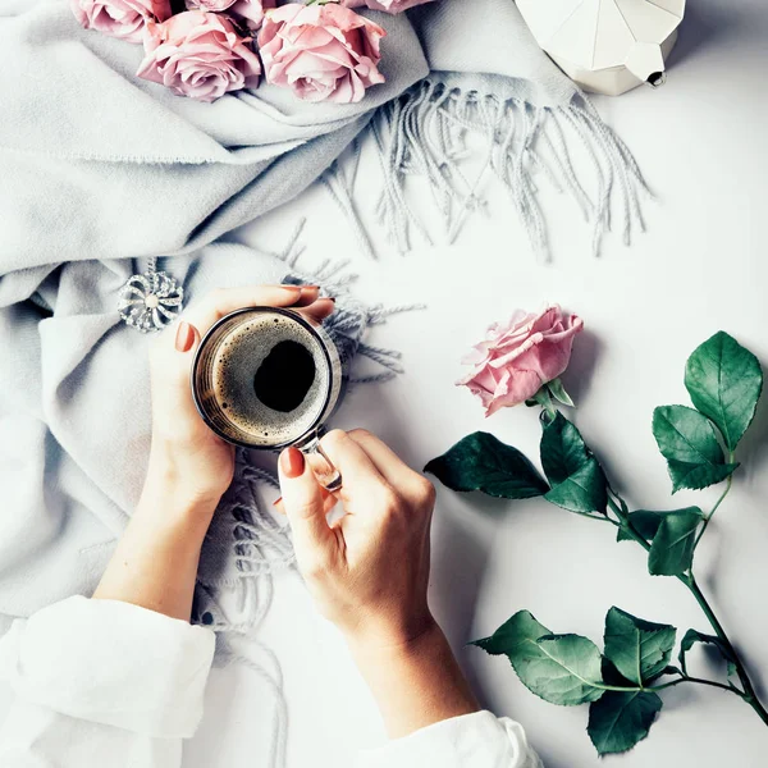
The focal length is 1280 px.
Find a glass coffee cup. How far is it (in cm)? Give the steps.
Pixel: (269, 382)
Opposite edges: (216, 323), (341, 484)
Apparent size = √((341 - 216)² + (484 - 323)²) = 204 px
True size ≈ 11.1 cm
Depth = focal length × true size / apparent size = 1280 × 11.1 / 204 = 69.6 cm
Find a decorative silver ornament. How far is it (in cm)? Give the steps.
Pixel: (150, 300)
Opposite edges: (127, 324), (172, 278)
Apparent size = √((172 - 127)² + (324 - 278)²) = 64 px
True size ≈ 3.8 cm
Depth = focal length × true size / apparent size = 1280 × 3.8 / 64 = 76.0 cm
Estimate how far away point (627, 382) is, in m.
0.724
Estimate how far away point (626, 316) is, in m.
0.723
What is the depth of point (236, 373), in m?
0.699
